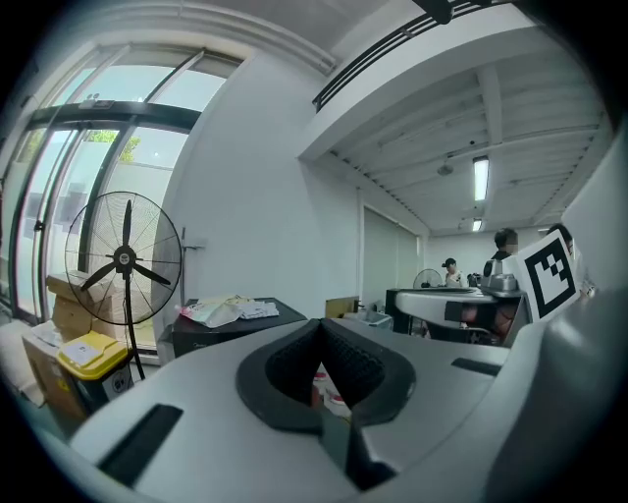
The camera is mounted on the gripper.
**How far off is point [409, 214] from whoever took this picture?
A: 11.9 ft
B: 24.7 ft**
A

**Find the distance between point [340, 270] and the camera.
A: 3.1 ft
B: 6.4 ft
C: 13.0 ft**
B

**What's the length of the vector from point [242, 281] to point [204, 225]?
A: 1.1 ft
B: 1.8 ft**
B

**Point [204, 225] — depth?
A: 3.3 ft
B: 6.8 ft**
A

